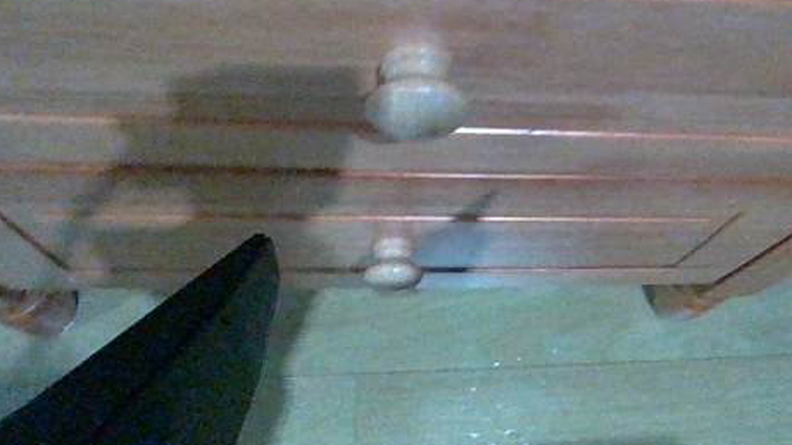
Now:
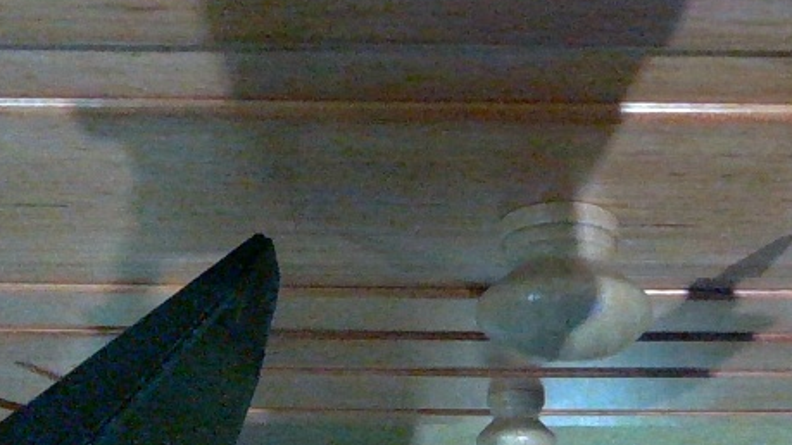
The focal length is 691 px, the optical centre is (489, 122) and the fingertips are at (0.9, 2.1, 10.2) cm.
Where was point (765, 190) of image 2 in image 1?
[536, 38]
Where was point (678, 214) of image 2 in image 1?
[483, 49]
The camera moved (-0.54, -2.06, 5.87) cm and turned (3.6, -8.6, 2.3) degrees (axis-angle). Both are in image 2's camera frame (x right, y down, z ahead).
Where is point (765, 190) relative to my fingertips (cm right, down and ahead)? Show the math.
Same point in image 1: (536, 38)
Lens distortion: small
With the camera's turn undone = (536, 38) rotated by (-3.6, 8.6, -2.3) degrees = (639, 77)
Parallax in x = 639 − 765 = -126 px
Pixels from centre = 639 − 489 = 150 px
Depth = (focal length × move right − pixels from centre × move ahead) / parallax = (691 × (-0.54) − 150 × 5.87) / (-126) = (-373.14 − 880.5) / (-126) = -1253.64 / (-126) = 9.9 cm
Right of the camera = (x − centre x) × depth / focal length = (765 − 489) × 9.9 / 691 = 4.0 cm
Down from the camera = (y − centre y) × depth / focal length = (190 − 122) × 9.9 / 691 = 1.0 cm
From the fingertips = (right, down, depth) − fingertips = (4.0, 1.0, 9.9) − (0.9, 2.1, 10.2) = (3.1, -1.1, -0.3) cm
Would closing now pinch that exact spot? maybe
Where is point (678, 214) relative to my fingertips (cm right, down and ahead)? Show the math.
Same point in image 1: (483, 49)
Lens distortion: small
With the camera's turn undone = (483, 49) rotated by (-3.6, 8.6, -2.3) degrees = (585, 90)
Parallax in y = 90 − 214 = -124 px
Pixels from centre = 90 − 122 = -32 px
Depth = (focal length × move down − pixels from centre × move ahead) / parallax = (691 × (-2.06) − (-32) × 5.87) / (-124) = (-1423.46 − (-187.84)) / (-124) = -1235.62 / (-124) = 10.0 cm
Right of the camera = (x − centre x) × depth / focal length = (678 − 489) × 10.0 / 691 = 2.7 cm
Down from the camera = (y − centre y) × depth / focal length = (214 − 122) × 10.0 / 691 = 1.3 cm
From the fingertips = (right, down, depth) − fingertips = (2.7, 1.3, 10.0) − (0.9, 2.1, 10.2) = (1.8, -0.8, -0.2) cm
Would closing now pinch that exact spot? yes
